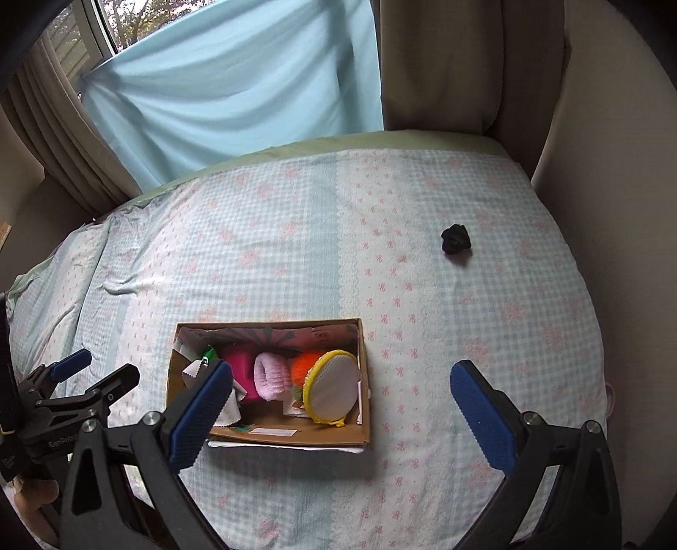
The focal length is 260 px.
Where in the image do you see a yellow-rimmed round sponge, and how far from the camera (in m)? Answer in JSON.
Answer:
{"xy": [334, 391], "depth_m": 0.347}

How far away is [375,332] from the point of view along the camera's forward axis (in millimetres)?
446

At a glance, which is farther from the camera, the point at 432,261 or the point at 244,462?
the point at 432,261

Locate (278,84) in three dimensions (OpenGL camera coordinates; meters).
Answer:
(-0.226, 0.755, -0.723)

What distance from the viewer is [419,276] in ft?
1.57

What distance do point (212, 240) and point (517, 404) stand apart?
761 millimetres

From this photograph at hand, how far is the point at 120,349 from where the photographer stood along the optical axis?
1.662ft

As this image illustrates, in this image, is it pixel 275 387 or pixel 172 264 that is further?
pixel 172 264

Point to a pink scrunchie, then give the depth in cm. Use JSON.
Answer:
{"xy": [273, 375], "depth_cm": 38.1}

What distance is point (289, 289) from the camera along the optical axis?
509 mm

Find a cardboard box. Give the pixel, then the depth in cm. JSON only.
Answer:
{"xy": [296, 438], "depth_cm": 30.0}

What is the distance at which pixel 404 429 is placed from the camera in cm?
36.0

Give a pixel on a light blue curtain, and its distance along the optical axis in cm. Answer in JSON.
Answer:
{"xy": [233, 93], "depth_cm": 72.7}

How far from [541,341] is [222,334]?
1.889 ft

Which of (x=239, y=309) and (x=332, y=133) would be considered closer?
(x=239, y=309)

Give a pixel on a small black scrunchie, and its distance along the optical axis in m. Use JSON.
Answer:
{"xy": [456, 239], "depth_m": 0.454}

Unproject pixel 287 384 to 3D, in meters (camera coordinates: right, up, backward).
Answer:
(-0.082, -0.154, -0.388)

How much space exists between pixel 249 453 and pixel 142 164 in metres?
1.33

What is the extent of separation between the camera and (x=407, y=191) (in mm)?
577

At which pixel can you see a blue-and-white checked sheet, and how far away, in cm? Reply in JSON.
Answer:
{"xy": [423, 317], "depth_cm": 44.1}

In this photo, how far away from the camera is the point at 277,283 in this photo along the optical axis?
20.47 inches

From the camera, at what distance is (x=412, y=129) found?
71.6 centimetres

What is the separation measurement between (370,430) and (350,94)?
1.04 m
